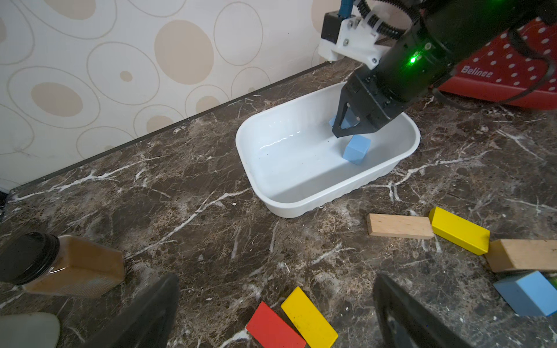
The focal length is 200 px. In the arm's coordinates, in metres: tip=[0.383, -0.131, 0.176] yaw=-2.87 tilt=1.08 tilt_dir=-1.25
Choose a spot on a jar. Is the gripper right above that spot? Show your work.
Jar: pixel (64, 265)
Going straight down, the gripper lands at: (290, 303)
Error right in the image ≈ -0.220 m
Error up in the image ≈ 0.029 m
Image right, in the arm's axes = (cos(yaw), sin(yaw)) = (cos(-2.87), sin(-2.87)) = (-0.963, -0.268)
Image up, in the arm's axes = (-sin(yaw), cos(yaw)) = (0.268, -0.963)
Move = error right × image right + error up × image up = -0.220 × (-0.963, -0.268) + 0.029 × (0.268, -0.963) = (0.220, 0.031) m
Goal = tip + move = (0.383, -0.131) + (0.220, 0.031) = (0.603, -0.100) m
Length of the move = √(0.220² + 0.031²) = 0.222 m
Lined up (within 0.02 m)? 0.222 ≥ 0.02, so no
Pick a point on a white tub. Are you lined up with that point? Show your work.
White tub: pixel (298, 172)
Going straight down, the gripper lands at: (290, 303)
Error right in the image ≈ 0.022 m
Error up in the image ≈ 0.173 m
Image right, in the arm's axes = (cos(yaw), sin(yaw)) = (cos(-2.87), sin(-2.87)) = (-0.963, -0.268)
Image up, in the arm's axes = (-sin(yaw), cos(yaw)) = (0.268, -0.963)
Move = error right × image right + error up × image up = 0.022 × (-0.963, -0.268) + 0.173 × (0.268, -0.963) = (0.025, -0.172) m
Goal = tip + move = (0.383, -0.131) + (0.025, -0.172) = (0.408, -0.303) m
Length of the move = √(0.025² + (-0.172)²) = 0.174 m
Lined up (within 0.02 m)? 0.174 ≥ 0.02, so no
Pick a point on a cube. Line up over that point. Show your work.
Cube: pixel (356, 149)
Going straight down, the gripper lands at: (290, 303)
Error right in the image ≈ 0.112 m
Error up in the image ≈ 0.188 m
Image right, in the arm's axes = (cos(yaw), sin(yaw)) = (cos(-2.87), sin(-2.87)) = (-0.963, -0.268)
Image up, in the arm's axes = (-sin(yaw), cos(yaw)) = (0.268, -0.963)
Move = error right × image right + error up × image up = 0.112 × (-0.963, -0.268) + 0.188 × (0.268, -0.963) = (-0.057, -0.211) m
Goal = tip + move = (0.383, -0.131) + (-0.057, -0.211) = (0.326, -0.342) m
Length of the move = √((-0.057)² + (-0.211)²) = 0.219 m
Already lined up (within 0.02 m)? 0.219 ≥ 0.02, so no
